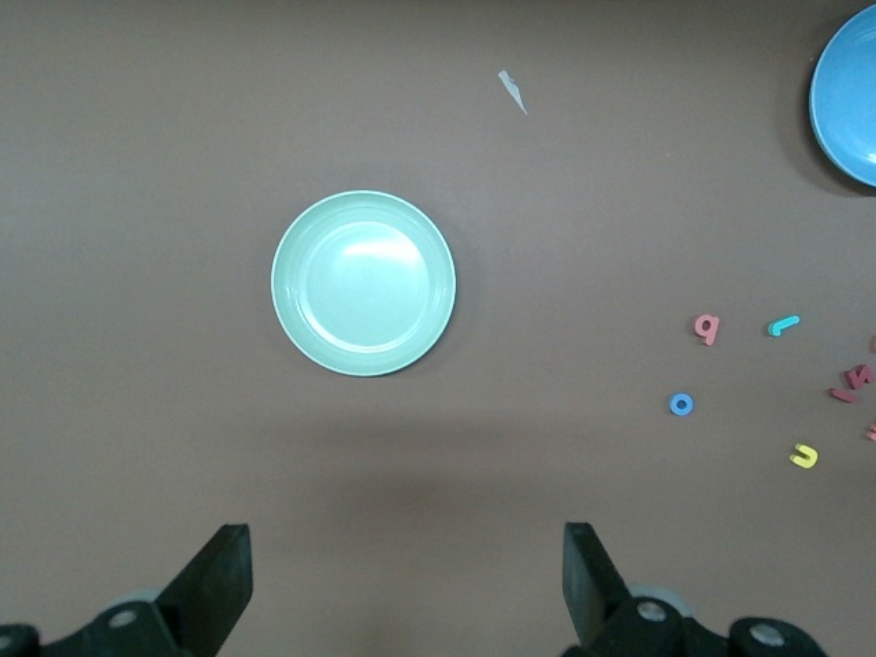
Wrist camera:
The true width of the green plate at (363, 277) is 198 millimetres.
